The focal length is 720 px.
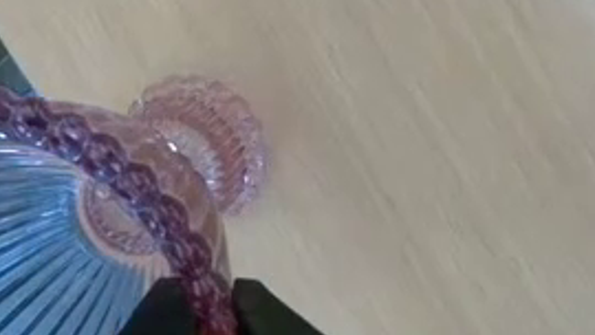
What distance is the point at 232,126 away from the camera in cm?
17.3

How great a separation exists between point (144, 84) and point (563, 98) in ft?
0.314

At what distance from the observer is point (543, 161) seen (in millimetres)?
172

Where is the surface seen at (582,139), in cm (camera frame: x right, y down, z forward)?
(6.0, -0.6, 17.0)

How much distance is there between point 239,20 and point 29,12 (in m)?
0.056

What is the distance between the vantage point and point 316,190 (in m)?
0.181

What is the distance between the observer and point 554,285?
0.586 feet

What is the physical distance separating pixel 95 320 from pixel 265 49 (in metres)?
0.081

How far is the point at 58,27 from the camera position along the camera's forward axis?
0.180m

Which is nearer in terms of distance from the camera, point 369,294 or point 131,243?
point 131,243

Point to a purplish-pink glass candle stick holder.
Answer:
(23, 274)

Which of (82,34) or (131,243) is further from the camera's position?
(82,34)

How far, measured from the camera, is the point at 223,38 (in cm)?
17.5

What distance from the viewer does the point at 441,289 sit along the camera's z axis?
18.2 cm

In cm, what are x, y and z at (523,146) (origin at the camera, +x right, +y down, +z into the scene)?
(4.8, -0.4, 17.2)

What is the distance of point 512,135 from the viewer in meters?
0.172

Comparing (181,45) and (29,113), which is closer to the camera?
(29,113)
